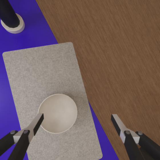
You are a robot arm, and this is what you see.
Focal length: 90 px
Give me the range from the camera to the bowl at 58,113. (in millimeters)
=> 450
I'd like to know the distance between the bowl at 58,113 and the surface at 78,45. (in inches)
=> 47.4
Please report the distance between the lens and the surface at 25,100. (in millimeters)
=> 426
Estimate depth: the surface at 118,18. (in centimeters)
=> 164.8
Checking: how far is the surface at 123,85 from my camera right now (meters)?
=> 1.562
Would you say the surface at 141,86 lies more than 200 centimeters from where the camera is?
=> no
